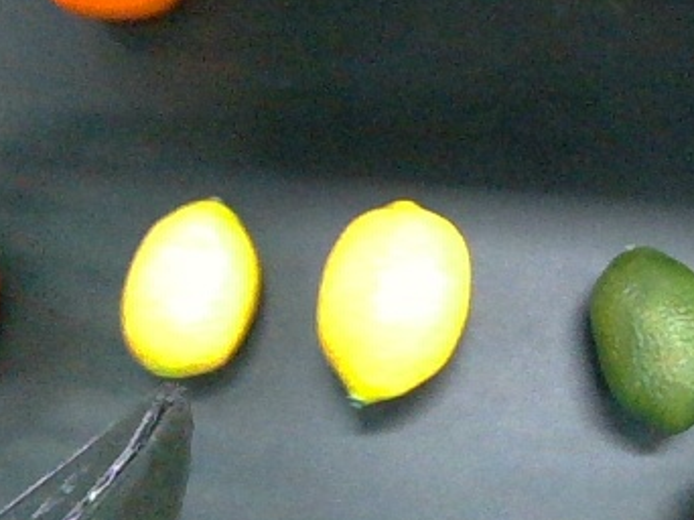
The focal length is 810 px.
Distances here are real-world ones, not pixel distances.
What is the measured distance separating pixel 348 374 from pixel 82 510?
9.82 inches

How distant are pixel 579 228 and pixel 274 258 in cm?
14.3

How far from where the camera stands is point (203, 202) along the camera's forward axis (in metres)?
0.375

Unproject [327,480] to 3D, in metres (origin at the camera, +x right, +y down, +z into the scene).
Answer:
(-0.007, 0.092, 0.343)

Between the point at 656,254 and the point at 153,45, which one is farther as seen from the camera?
the point at 153,45

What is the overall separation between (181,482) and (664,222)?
317 mm

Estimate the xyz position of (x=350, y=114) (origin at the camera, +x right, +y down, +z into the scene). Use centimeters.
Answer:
(0.2, -7.4, 41.4)

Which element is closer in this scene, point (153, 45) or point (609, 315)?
point (609, 315)

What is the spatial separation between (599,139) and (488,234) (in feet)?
0.255

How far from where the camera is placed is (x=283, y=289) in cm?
37.5

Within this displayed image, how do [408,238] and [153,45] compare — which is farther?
[153,45]

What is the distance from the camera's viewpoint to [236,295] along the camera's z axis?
342mm

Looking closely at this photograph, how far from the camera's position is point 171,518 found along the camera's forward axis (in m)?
0.098

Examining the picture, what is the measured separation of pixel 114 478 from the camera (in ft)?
0.278

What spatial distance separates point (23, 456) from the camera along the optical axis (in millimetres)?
367

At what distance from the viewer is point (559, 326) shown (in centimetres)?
35.4

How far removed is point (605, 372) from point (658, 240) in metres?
0.076

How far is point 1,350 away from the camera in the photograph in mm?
384

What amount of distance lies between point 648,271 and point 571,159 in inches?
3.45

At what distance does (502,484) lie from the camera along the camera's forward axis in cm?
33.4

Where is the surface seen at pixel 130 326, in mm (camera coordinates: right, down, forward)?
(-86, 26, 339)
